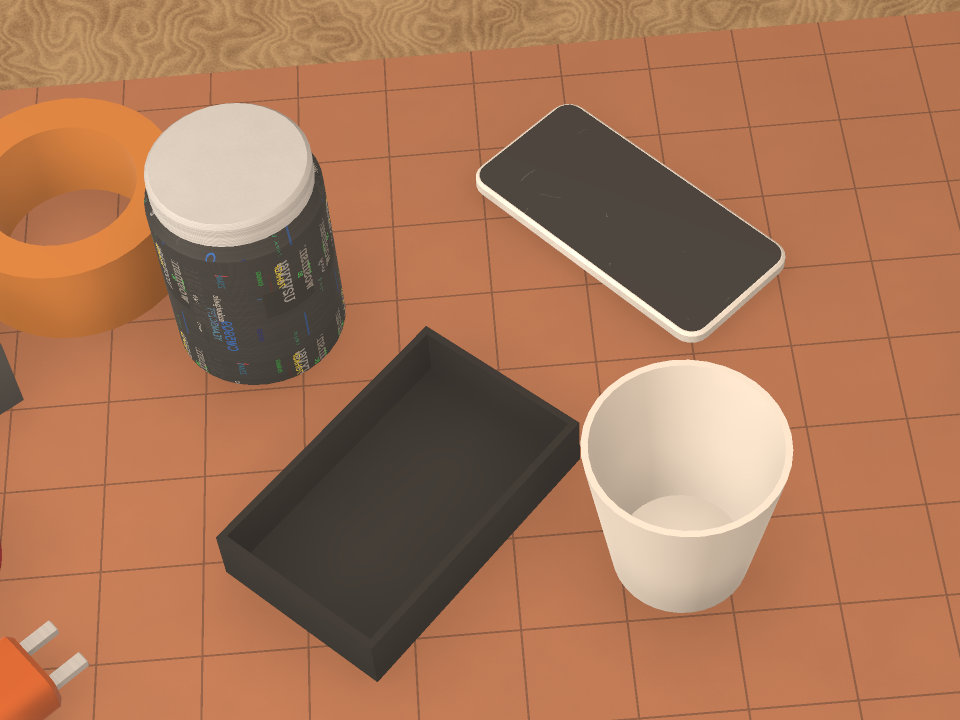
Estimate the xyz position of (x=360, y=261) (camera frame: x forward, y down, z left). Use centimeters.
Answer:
(103.7, -4.9, 6.0)

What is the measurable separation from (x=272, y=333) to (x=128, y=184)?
151mm

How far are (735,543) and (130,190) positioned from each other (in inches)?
15.31

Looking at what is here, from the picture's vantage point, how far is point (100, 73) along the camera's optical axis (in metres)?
1.607

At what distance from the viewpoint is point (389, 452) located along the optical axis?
3.168 ft

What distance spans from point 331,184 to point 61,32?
1.900ft

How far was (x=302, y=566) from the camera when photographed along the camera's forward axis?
0.932 m

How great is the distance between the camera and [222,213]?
901 millimetres

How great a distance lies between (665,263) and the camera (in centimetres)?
101.6

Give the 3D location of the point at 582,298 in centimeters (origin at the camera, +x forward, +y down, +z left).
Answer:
(101.6, -3.0, -5.0)

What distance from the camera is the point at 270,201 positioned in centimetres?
90.4

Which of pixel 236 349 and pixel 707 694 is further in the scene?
pixel 236 349

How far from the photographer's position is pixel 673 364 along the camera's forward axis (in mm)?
883

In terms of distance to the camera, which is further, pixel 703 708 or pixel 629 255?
pixel 629 255

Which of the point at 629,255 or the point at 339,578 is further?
the point at 629,255

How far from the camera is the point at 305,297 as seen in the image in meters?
0.952

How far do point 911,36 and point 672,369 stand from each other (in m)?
0.322
